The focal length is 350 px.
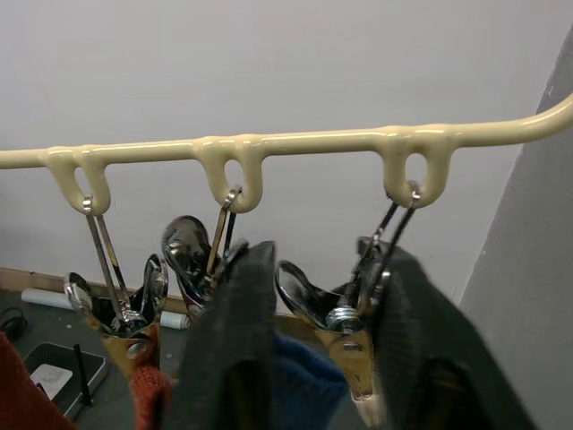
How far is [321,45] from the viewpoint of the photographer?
0.694m

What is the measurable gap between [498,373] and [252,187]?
0.254 feet

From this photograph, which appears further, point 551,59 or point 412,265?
point 551,59

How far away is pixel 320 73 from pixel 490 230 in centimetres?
52.6

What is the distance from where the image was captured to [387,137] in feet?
0.297

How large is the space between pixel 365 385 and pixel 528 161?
770 mm

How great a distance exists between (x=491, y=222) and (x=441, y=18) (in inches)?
17.75

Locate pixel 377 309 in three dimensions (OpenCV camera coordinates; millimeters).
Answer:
(21, 22, 79)

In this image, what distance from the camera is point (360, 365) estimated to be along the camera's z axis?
88 mm

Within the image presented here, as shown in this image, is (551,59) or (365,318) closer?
(365,318)

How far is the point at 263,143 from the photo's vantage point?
100 mm

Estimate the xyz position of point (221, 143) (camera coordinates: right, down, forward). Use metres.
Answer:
(-0.018, -0.019, 0.099)

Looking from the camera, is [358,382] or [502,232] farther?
[502,232]

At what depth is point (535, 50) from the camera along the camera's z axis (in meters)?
0.633

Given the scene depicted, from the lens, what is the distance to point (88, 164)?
0.363 feet

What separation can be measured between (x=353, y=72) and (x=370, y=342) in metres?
0.711

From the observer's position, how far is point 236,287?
74 mm

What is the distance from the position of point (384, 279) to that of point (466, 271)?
35.78 inches

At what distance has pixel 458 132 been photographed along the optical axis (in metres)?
0.087

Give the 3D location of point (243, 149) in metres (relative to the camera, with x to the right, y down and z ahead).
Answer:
(-0.012, -0.018, 0.099)

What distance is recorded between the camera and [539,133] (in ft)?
0.295
